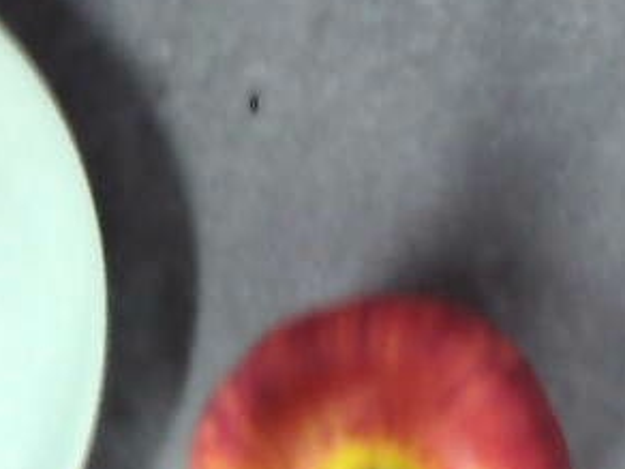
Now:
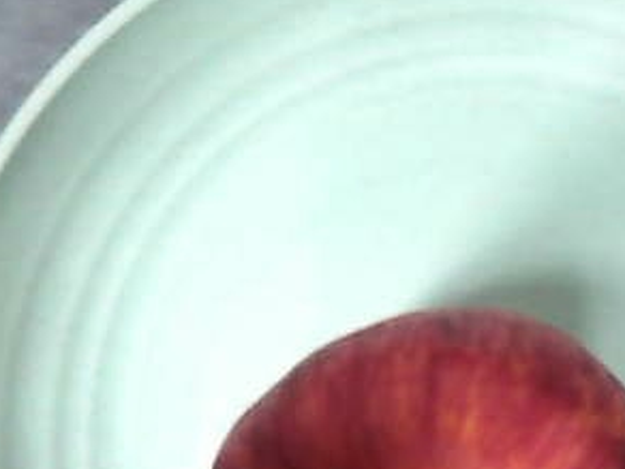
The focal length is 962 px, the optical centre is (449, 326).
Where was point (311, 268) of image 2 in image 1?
out of view
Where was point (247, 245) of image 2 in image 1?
out of view
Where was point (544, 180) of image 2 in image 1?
out of view
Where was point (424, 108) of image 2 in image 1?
out of view
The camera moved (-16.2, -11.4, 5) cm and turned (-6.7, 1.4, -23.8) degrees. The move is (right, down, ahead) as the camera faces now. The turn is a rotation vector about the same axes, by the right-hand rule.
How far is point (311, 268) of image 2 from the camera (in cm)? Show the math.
Same point in image 1: out of view, so can't triangulate
Depth ≈ 19.1 cm
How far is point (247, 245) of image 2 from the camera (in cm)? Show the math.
Same point in image 1: out of view, so can't triangulate
Depth ≈ 19.0 cm
